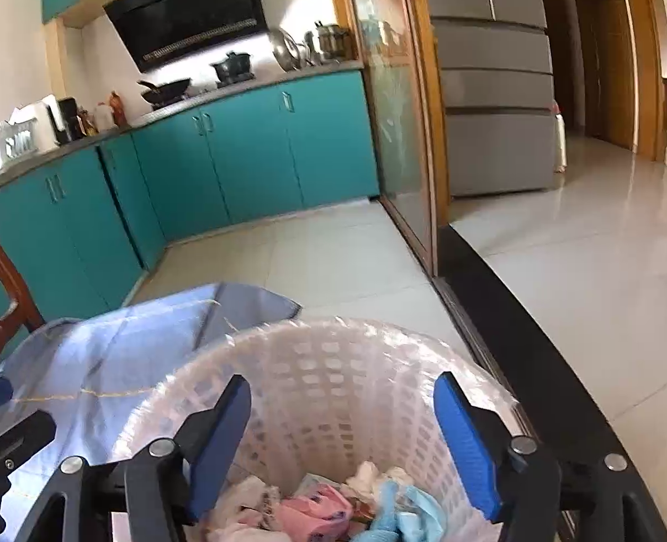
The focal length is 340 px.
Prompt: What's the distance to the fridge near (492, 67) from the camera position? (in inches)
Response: 53.2 inches.

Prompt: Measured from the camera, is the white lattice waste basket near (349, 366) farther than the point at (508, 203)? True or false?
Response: False.

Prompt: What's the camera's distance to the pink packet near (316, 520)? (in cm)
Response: 23.9 centimeters.

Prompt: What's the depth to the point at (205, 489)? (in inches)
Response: 2.7 inches.

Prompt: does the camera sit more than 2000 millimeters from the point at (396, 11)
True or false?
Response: False.

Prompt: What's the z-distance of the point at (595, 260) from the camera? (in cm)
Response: 108.5 centimeters.

